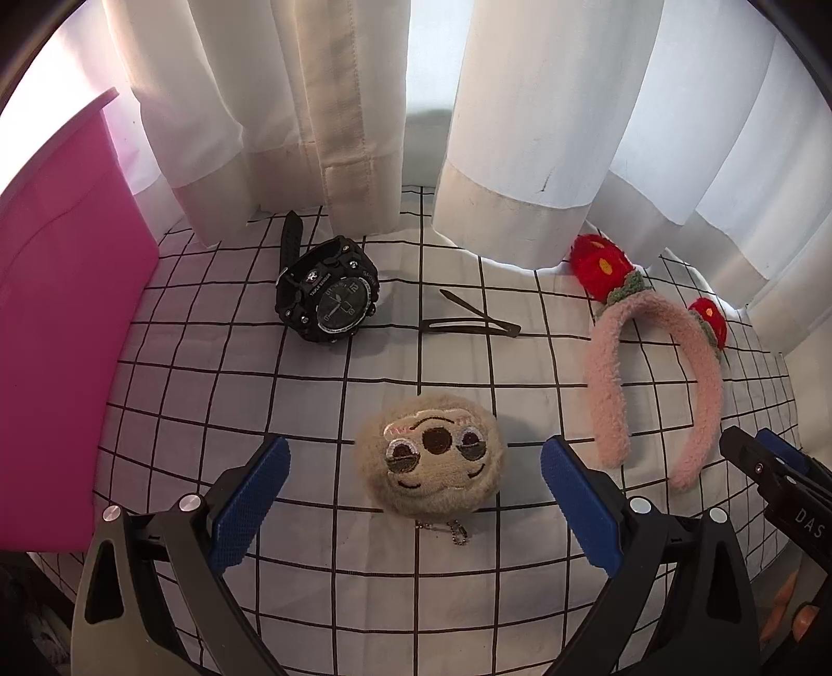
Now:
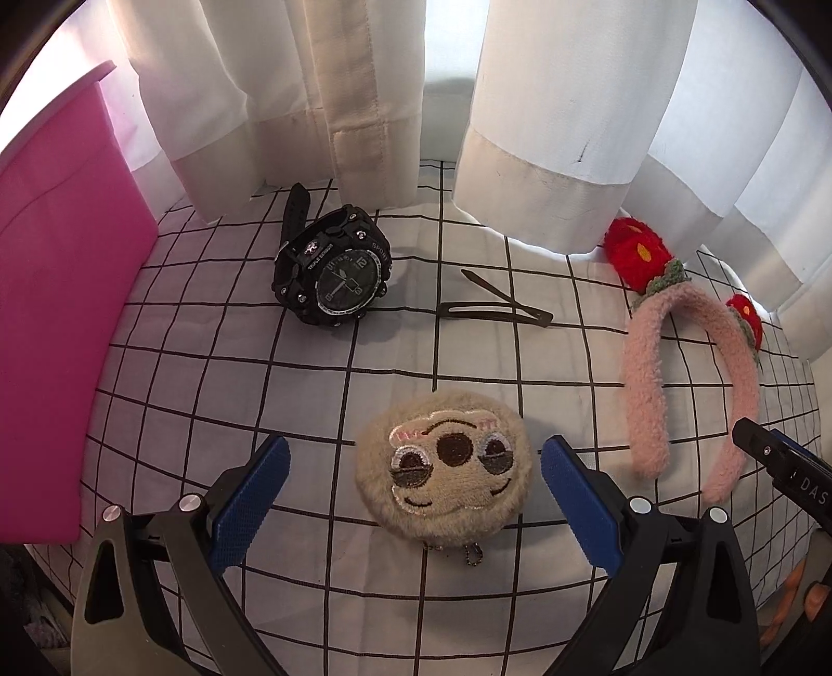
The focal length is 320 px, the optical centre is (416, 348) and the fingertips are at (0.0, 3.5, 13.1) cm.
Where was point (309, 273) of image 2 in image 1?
[311, 298]
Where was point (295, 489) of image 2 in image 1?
[302, 482]
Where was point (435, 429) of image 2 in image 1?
[420, 424]
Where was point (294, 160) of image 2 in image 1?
[287, 188]
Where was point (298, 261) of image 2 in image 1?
[300, 288]
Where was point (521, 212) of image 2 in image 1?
[492, 237]
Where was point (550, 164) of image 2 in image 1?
[517, 194]
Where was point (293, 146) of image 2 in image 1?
[286, 176]
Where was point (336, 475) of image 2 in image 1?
[338, 469]
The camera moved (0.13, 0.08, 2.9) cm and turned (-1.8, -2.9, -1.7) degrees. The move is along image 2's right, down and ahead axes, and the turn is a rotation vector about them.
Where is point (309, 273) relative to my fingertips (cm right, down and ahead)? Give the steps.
Match in image 1: (311, 298)
Lens distortion: small
Corrected for the turn = (311, 298) rotated by (1.8, 2.9, 1.7) degrees = (330, 286)
Disparity in x = 330 - 309 = 21 px
Pixels from centre = 330 - 416 = -86 px
Depth = (focal length * move right - pixels from centre * move ahead) / disparity = (320 * 0.13 - (-86) * 2.9) / 21 = (41.6 - (-249.4)) / 21 = 291 / 21 = 13.9 cm
Right of the camera ~ -4.9 cm
Down from the camera ~ -3.5 cm
From the fingertips = (right, down, depth) - fingertips = (-4.9, -3.5, 13.9) - (0.0, 3.5, 13.1) = (-4.9, -7.0, 0.8) cm
If I closed now, would that point be between the fingertips? no
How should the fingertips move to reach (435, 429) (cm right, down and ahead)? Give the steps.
Match in image 1: (420, 424)
Lens distortion: small
Corrected for the turn = (420, 424) rotated by (1.8, 2.9, 1.7) degrees = (434, 414)
Disparity in y = 414 - 429 = -15 px
Pixels from centre = 414 - 348 = 66 px
Depth = (focal length * move down - pixels from centre * move ahead) / disparity = (320 * 0.08 - 66 * 2.9) / (-15) = (25.6 - 191.4) / (-15) = -165.8 / (-15) = 11.1 cm
Right of the camera = (x - centre x) * depth / focal length = (435 - 416) * 11.1 / 320 = 0.7 cm
Down from the camera = (y - centre y) * depth / focal length = (429 - 348) * 11.1 / 320 = 2.8 cm
From the fingertips = (right, down, depth) - fingertips = (0.7, 2.8, 11.1) - (0.0, 3.5, 13.1) = (0.7, -0.7, -2.0) cm
If I closed now, would that point be between the fingertips? maybe
